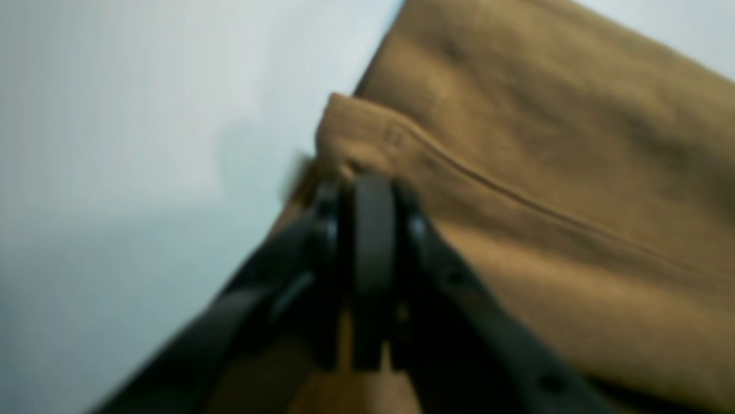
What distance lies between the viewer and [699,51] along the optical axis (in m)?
0.160

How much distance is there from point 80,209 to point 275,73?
0.070 metres

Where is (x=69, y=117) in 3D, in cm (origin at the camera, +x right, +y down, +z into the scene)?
(-8.9, -2.6, 13.6)

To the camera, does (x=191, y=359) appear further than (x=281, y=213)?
No

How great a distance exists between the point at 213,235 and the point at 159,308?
2.5 cm

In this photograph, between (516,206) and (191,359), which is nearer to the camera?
(191,359)

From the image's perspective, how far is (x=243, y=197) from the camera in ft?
0.441

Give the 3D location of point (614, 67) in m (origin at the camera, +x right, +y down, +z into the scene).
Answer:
(0.080, -0.045, 0.152)

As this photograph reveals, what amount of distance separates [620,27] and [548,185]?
62mm

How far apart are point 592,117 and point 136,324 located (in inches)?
5.89

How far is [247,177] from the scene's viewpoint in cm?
13.6

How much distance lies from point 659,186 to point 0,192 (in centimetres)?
20.0

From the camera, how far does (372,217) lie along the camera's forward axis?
0.102m

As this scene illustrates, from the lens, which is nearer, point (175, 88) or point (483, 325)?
point (483, 325)

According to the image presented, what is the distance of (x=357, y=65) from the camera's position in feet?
0.485

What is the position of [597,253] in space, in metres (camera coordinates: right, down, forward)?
(0.071, 0.015, 0.142)

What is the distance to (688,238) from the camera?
0.488 feet

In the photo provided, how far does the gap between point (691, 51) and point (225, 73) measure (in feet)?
0.506

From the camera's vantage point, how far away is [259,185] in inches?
5.35

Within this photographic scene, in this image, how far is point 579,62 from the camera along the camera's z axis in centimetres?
15.1

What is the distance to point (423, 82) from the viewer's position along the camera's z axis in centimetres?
14.6
